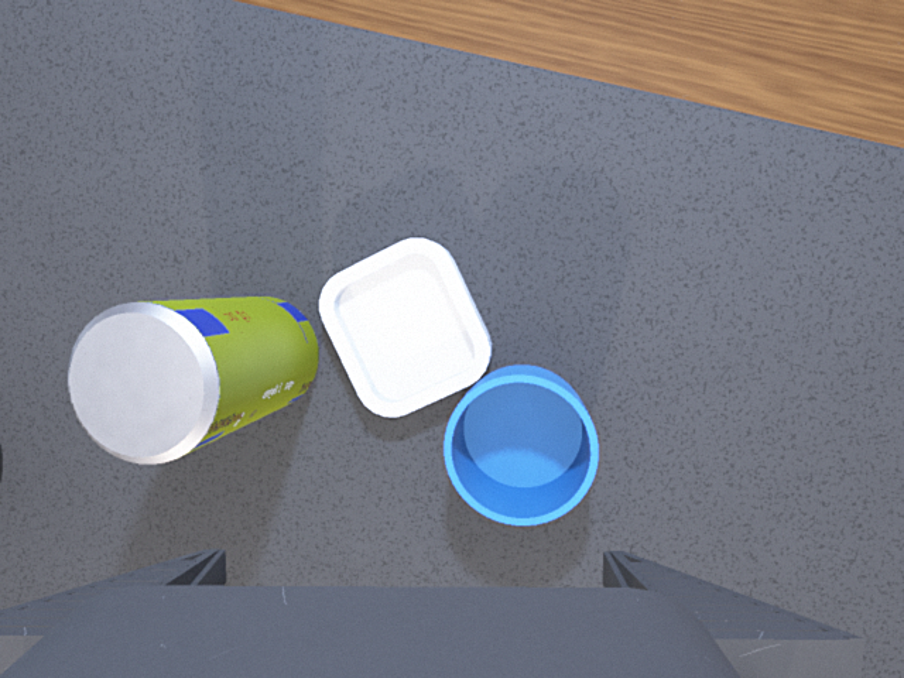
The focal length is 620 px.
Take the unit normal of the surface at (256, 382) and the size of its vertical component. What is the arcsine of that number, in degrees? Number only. 0
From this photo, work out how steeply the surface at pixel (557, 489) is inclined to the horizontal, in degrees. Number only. 88
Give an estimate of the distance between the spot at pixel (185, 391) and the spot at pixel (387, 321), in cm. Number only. 12.8
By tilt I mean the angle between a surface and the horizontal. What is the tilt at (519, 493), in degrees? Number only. 86
